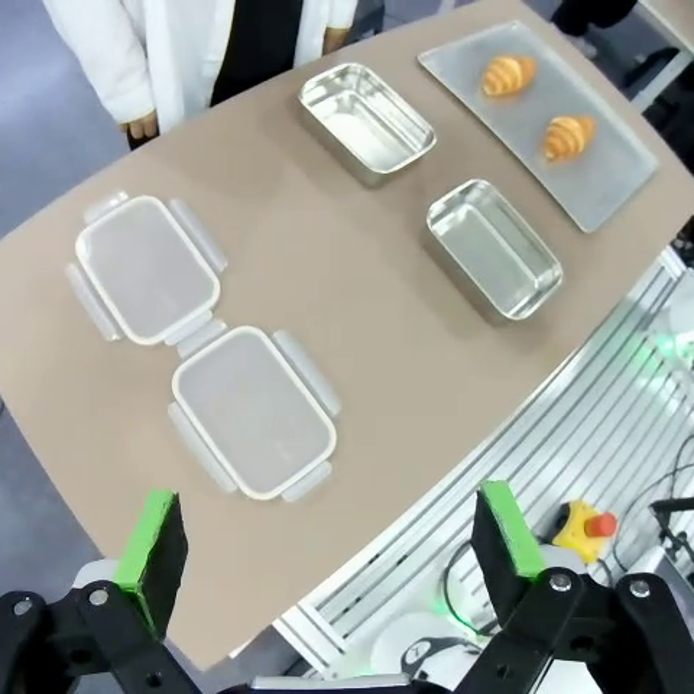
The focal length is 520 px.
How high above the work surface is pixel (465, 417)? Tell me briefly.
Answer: It's 0.0in up.
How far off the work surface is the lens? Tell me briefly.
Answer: It's 23.8in up.
